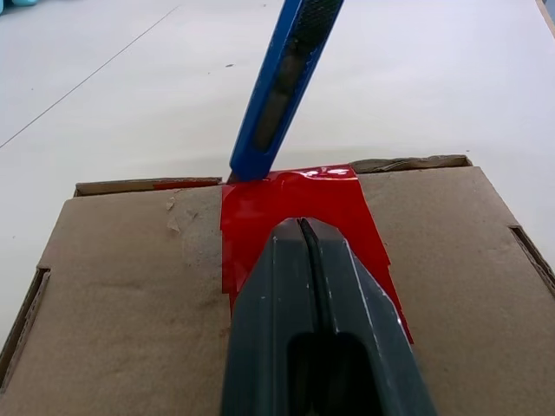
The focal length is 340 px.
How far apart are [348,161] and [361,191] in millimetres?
105

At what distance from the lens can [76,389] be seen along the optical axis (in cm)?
7.9

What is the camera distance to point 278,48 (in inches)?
3.81

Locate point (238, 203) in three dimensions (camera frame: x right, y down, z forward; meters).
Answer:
(-0.012, -0.002, 0.111)

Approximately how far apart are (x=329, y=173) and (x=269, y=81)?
0.036 meters

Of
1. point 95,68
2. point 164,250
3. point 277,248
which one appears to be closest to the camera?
point 277,248

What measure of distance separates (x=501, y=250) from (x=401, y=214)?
30 mm

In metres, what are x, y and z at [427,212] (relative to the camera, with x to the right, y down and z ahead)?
(0.049, 0.001, 0.112)

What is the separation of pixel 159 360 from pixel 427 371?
0.213 feet

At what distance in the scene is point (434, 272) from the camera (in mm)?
99

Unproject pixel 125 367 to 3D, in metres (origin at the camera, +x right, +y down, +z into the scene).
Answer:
(-0.037, 0.038, 0.083)

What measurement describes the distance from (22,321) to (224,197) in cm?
6.9

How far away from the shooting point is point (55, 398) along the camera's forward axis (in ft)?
0.255

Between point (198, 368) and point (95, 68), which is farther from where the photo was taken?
point (95, 68)

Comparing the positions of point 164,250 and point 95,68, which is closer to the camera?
point 164,250

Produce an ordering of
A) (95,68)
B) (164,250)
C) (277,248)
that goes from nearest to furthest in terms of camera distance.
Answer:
(277,248), (164,250), (95,68)

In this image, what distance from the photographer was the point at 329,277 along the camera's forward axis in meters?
0.064

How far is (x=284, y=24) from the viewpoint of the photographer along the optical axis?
93 mm

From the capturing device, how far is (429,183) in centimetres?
11.9

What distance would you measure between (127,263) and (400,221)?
0.285ft

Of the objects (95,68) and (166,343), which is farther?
(95,68)

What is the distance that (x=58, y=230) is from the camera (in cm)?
11.4

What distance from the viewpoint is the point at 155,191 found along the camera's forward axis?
0.117 meters
